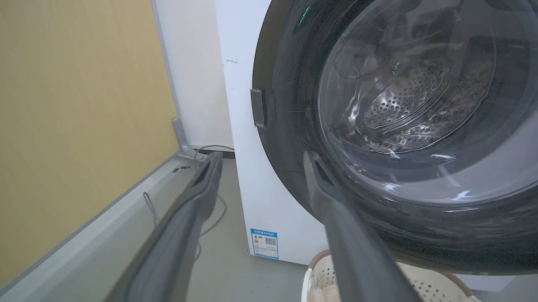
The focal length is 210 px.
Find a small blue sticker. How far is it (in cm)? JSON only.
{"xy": [264, 243], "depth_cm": 53.5}
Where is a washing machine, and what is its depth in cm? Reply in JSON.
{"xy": [252, 188], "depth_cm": 45.2}
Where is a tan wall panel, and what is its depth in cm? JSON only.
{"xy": [83, 105], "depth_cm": 61.6}
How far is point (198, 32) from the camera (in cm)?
84.1
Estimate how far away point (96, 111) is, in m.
0.660
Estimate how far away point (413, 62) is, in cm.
31.3
